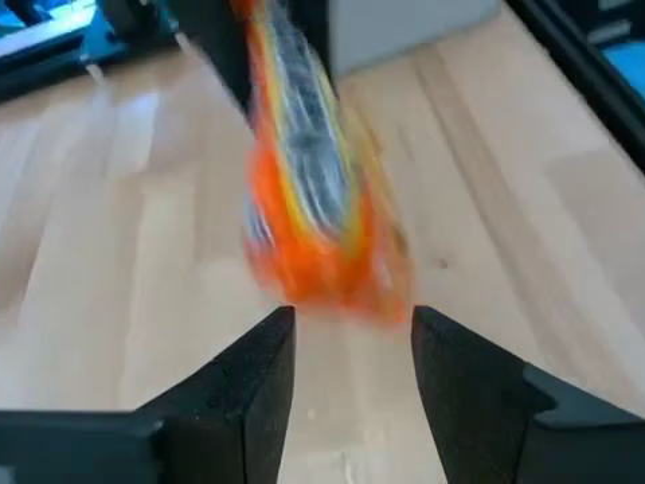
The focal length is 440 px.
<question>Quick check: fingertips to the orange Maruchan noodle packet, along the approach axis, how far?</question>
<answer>22 millimetres</answer>
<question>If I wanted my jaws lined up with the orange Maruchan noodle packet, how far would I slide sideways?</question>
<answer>Left by 7 millimetres</answer>
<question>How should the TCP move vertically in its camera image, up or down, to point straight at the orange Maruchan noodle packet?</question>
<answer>Up</answer>
